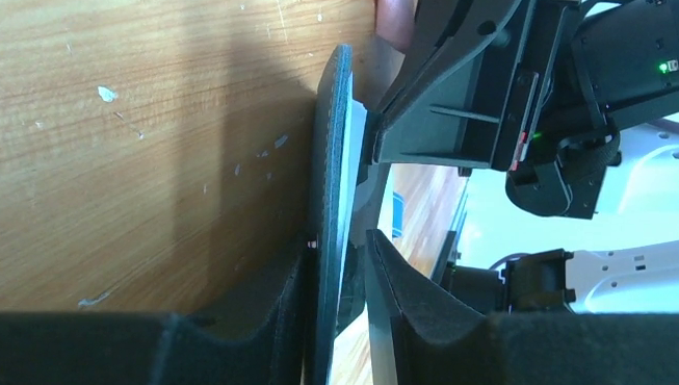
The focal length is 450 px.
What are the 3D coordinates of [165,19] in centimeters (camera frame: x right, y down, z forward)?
(-3.8, -3.8, 9.7)

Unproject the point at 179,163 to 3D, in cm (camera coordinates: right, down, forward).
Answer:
(-3.8, -0.7, 10.6)

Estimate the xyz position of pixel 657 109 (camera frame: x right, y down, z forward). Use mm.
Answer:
(193, -50, 267)

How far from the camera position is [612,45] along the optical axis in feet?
0.822

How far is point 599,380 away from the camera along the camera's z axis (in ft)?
0.102

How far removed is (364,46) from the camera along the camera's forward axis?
0.721 feet

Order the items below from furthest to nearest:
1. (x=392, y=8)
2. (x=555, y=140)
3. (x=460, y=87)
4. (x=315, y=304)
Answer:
(x=555, y=140) > (x=392, y=8) > (x=460, y=87) > (x=315, y=304)

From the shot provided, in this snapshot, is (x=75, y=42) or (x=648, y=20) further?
(x=648, y=20)

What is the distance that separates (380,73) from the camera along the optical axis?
248 mm

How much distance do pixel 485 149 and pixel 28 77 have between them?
19.1cm

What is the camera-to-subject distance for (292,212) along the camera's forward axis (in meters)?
0.164

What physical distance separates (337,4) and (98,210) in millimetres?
136

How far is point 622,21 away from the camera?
0.812 feet

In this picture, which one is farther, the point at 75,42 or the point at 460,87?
the point at 460,87

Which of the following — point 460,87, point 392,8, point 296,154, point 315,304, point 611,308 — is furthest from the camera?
point 611,308

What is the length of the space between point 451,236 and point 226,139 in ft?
1.647

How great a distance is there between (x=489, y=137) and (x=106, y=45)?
6.99 inches

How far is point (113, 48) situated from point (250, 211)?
64 millimetres

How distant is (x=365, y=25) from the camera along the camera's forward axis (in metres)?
0.219

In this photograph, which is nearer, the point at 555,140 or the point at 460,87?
the point at 460,87

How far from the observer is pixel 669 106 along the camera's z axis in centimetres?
26.2

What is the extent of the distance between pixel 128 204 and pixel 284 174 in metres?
0.068

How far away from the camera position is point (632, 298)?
0.399m
